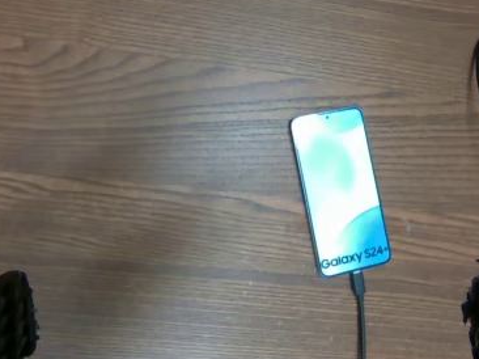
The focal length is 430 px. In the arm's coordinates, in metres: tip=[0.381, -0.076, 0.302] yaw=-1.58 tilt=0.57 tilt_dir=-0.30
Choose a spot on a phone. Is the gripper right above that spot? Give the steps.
Phone: at (350, 237)
Where the gripper would land: (177, 207)
Offset right in the picture ≈ 0.167 m
Offset up in the picture ≈ -0.028 m
Picture right, in the arm's axes = (cos(yaw), sin(yaw)) = (cos(-1.58), sin(-1.58)) = (-0.009, -1.000)
Picture up, in the arm's axes = (-sin(yaw), cos(yaw)) = (1.000, -0.009)
Move = offset right * picture right + offset up * picture up = 0.167 * (-0.009, -1.000) + (-0.028) * (1.000, -0.009) = (-0.030, -0.167) m
Goal = tip + move = (0.381, -0.076) + (-0.030, -0.167) = (0.351, -0.243) m
Length of the move = sqrt((-0.030)^2 + (-0.167)^2) = 0.170 m
Lined up (within 0.02 m)? 0.170 >= 0.02, so no
